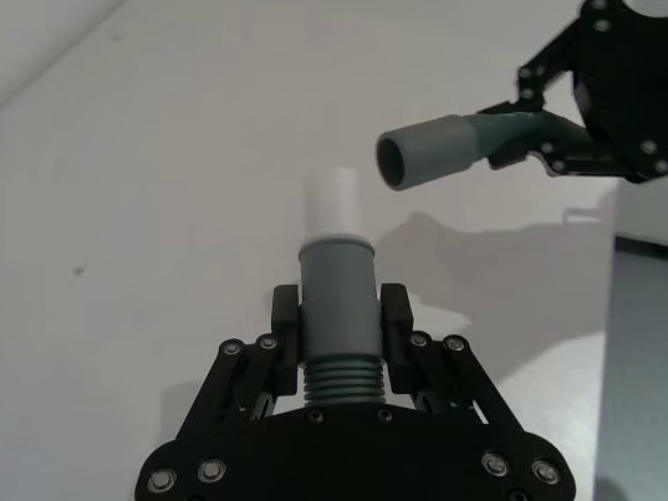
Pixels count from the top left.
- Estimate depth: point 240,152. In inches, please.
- About 16.7 in.
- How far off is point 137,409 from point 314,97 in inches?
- About 13.5 in.
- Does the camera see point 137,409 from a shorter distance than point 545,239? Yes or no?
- Yes.
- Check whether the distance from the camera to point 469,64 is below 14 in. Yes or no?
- No.
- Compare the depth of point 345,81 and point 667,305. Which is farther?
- Point 667,305.
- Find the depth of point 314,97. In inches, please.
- About 19.5 in.
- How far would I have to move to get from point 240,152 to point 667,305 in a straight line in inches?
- About 41.3 in.
